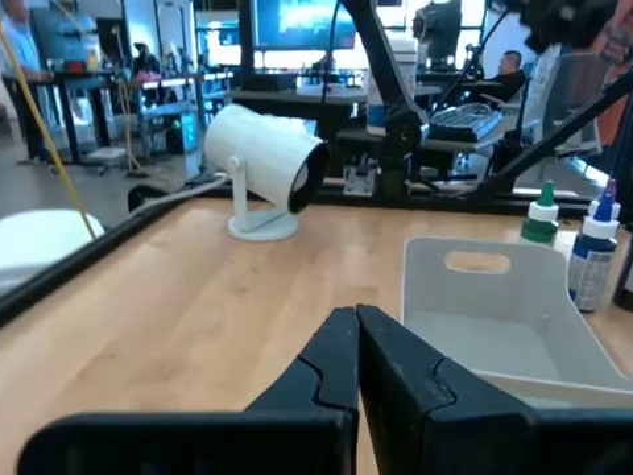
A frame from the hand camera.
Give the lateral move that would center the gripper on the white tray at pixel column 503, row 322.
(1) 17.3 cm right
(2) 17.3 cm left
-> (1)
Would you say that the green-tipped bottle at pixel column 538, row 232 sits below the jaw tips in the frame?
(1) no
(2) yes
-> (1)
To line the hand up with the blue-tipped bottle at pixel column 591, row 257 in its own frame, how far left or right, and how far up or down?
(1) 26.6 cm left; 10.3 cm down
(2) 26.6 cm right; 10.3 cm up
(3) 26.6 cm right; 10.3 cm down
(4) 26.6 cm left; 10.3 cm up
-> (3)
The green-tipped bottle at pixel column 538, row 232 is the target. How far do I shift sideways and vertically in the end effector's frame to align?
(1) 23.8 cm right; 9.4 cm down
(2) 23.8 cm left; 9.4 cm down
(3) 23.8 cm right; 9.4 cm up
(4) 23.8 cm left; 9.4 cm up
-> (1)
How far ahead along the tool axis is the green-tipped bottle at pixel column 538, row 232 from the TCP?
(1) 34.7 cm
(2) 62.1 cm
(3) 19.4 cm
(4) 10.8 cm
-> (1)
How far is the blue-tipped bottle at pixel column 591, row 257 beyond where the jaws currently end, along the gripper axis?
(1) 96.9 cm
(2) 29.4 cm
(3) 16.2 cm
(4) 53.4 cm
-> (2)
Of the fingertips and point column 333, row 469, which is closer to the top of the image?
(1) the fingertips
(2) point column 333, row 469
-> (1)
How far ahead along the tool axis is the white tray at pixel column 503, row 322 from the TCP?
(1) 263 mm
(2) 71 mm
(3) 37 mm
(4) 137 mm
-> (1)
